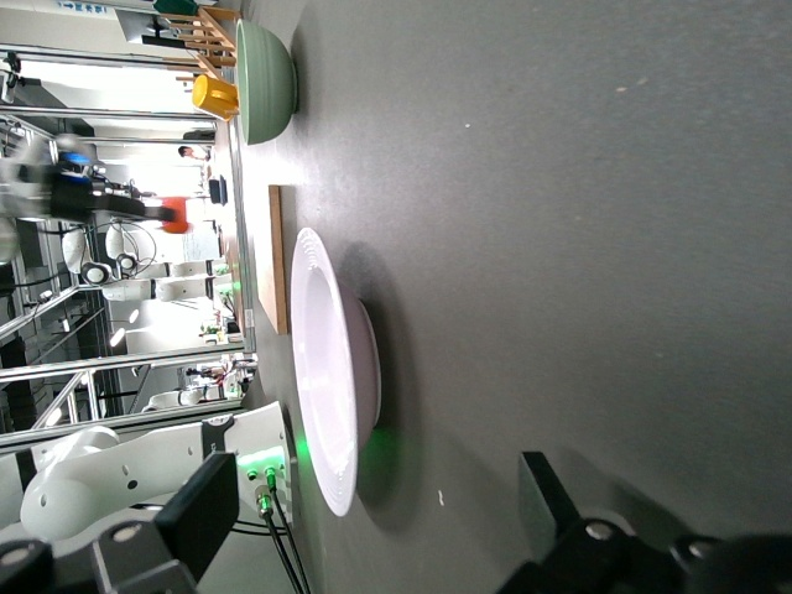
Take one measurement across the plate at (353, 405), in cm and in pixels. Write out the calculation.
Actual span ≈ 16.5 cm
Edge pixels: (322, 243), (352, 496)
Apparent span = sqrt((352 - 322)^2 + (496 - 243)^2) = 255 px
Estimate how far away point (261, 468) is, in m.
0.814
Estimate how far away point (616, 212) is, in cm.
13.4
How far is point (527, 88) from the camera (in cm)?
16.5
